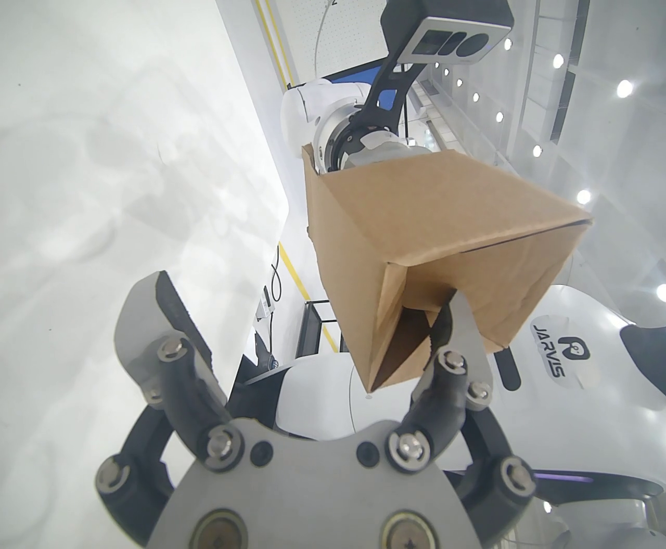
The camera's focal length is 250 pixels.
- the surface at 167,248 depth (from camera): 296 mm.
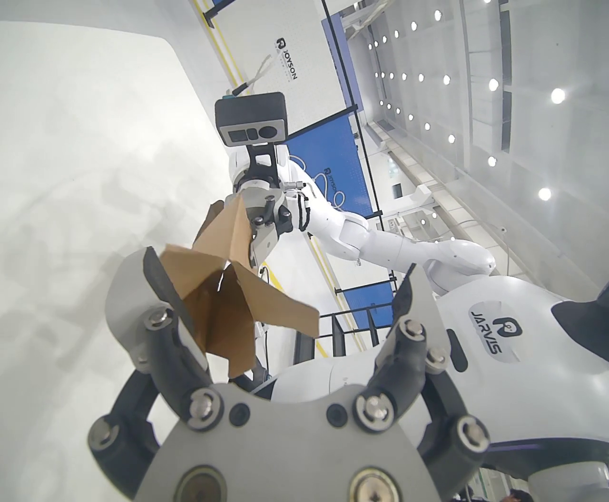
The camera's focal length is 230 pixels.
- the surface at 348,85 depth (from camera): 2327 mm.
